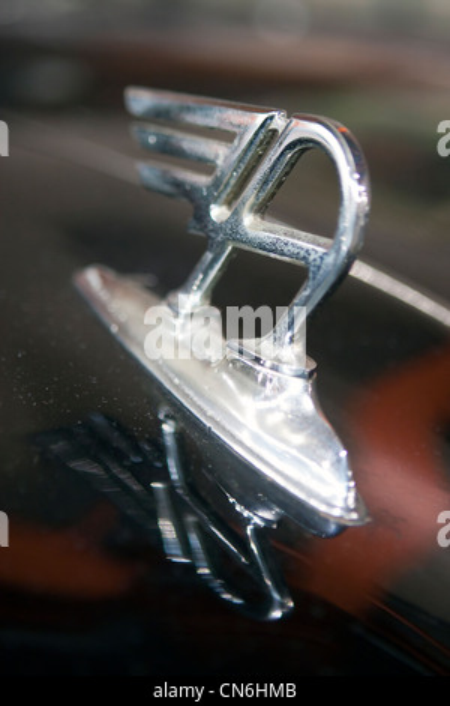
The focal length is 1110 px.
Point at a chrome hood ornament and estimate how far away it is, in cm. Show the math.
Position in the image: (269, 362)
Edges: (212, 101), (281, 515)
Size in pixels = √((281 - 212)² + (515 - 101)²) = 420 px
Real size ≈ 11.0 cm
Distance from the camera = focal length · real size / size in pixels = 1110 · 11.0 / 420 = 29.1 cm
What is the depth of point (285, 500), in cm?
26.7
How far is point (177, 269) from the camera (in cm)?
38.3
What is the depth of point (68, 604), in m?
0.248
